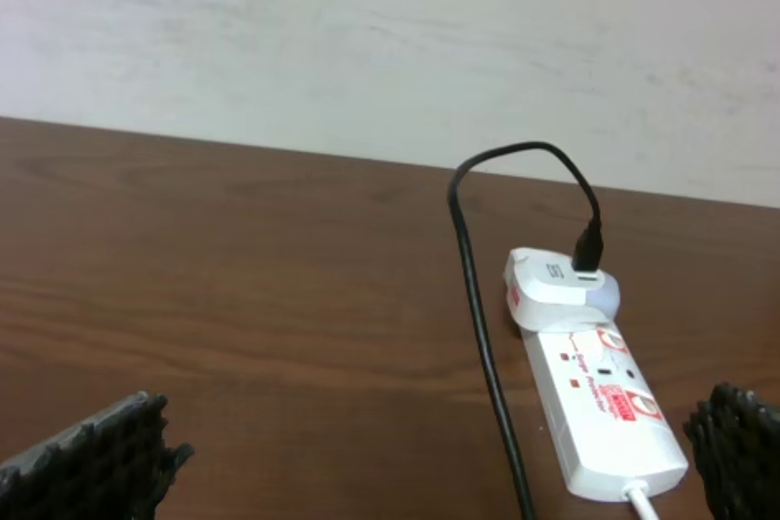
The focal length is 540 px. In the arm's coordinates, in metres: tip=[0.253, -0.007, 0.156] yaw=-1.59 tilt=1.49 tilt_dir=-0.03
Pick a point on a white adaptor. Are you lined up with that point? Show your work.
White adaptor: at (619, 453)
Where the gripper would land if lowered vertically: below the picture
Error right in the picture: about 0.118 m
Error up in the picture: about 0.121 m
Picture right, in the arm's axes = (cos(yaw), sin(yaw)) = (cos(-1.59), sin(-1.59)) = (-0.019, -1.000)
Picture up, in the arm's axes = (-sin(yaw), cos(yaw)) = (1.000, -0.019)
Move = error right * picture right + error up * picture up = 0.118 * (-0.019, -1.000) + 0.121 * (1.000, -0.019) = (0.119, -0.120) m
Goal = tip + move = (0.253, -0.007) + (0.119, -0.120) = (0.372, -0.127) m
Length of the move = sqrt(0.119^2 + (-0.120)^2) = 0.169 m
Lined up (within 0.02 m)? 0.169 >= 0.02, so no
